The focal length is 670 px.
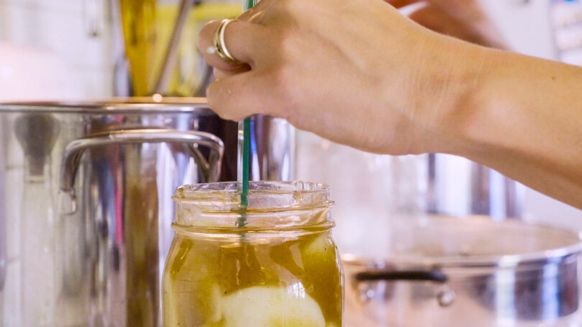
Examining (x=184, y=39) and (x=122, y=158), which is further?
(x=184, y=39)

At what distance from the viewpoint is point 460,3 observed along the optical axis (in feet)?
2.18

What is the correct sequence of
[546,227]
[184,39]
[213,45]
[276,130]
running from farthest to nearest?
[184,39]
[546,227]
[276,130]
[213,45]

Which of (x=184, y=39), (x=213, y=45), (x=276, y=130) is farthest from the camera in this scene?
(x=184, y=39)

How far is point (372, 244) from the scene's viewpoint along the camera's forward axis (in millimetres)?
842

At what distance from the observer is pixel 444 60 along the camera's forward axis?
354mm

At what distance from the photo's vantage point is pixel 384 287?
0.58 metres

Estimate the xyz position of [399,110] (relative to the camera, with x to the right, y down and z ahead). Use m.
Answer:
(0.06, -0.03, 0.35)

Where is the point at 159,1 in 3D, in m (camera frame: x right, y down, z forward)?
(-0.36, -0.45, 1.85)

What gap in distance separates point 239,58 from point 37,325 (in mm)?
195

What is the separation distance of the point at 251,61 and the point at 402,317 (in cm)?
33

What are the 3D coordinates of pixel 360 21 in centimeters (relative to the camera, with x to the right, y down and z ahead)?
(3, -7, 34)

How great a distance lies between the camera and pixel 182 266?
0.31 metres

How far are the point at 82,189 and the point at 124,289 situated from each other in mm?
64

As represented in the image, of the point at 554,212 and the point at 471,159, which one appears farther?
the point at 554,212

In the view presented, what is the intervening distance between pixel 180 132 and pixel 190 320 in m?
0.12

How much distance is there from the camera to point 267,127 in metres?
0.45

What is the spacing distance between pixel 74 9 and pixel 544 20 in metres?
1.41

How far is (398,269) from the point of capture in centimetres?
58

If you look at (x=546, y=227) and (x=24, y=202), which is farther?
(x=546, y=227)

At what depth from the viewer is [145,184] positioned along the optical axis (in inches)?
15.2

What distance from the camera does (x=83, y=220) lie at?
38 centimetres

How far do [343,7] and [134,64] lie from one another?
0.70m
